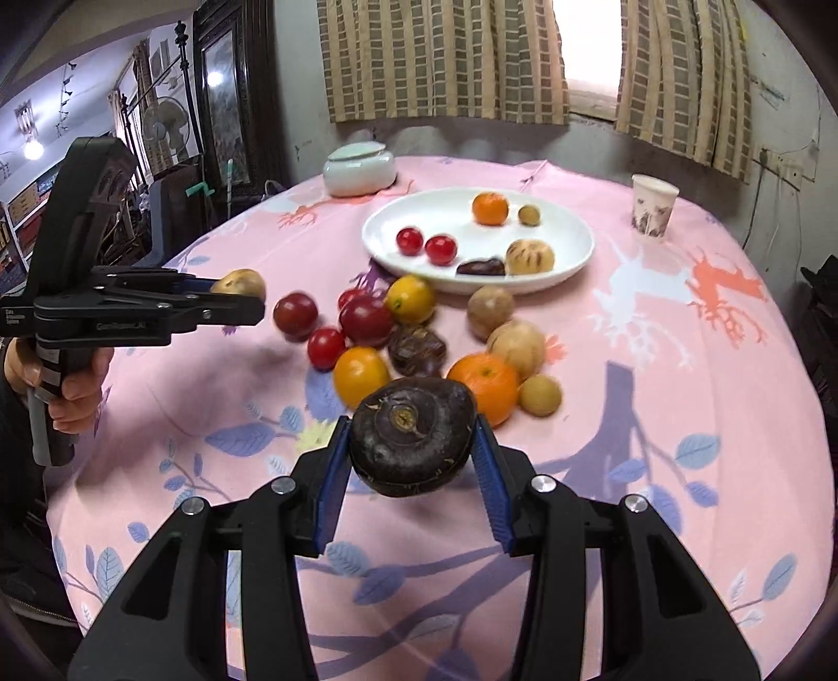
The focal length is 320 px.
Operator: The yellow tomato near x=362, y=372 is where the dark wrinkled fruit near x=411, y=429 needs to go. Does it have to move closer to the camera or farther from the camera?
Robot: farther
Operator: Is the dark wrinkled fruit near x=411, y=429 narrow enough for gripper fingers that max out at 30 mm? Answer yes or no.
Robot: No.
